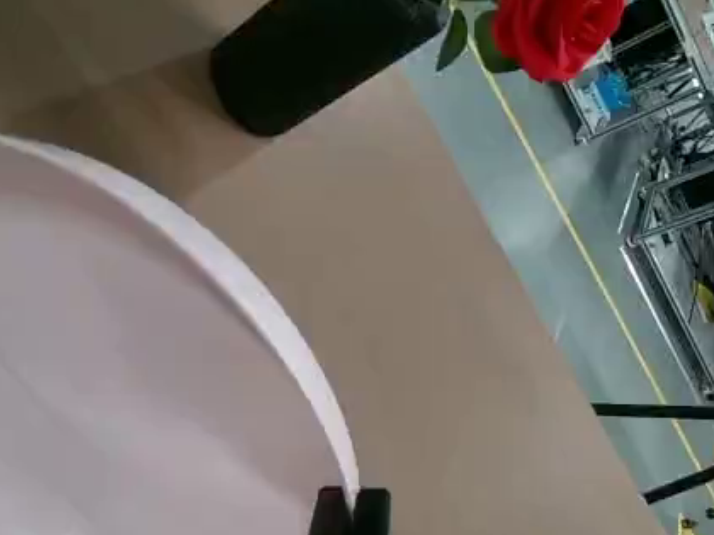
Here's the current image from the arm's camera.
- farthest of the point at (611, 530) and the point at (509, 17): The point at (611, 530)
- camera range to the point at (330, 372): 56.5cm
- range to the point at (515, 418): 76.4cm
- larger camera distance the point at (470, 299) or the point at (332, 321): The point at (470, 299)
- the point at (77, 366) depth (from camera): 18.5cm
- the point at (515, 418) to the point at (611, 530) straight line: 25.0cm
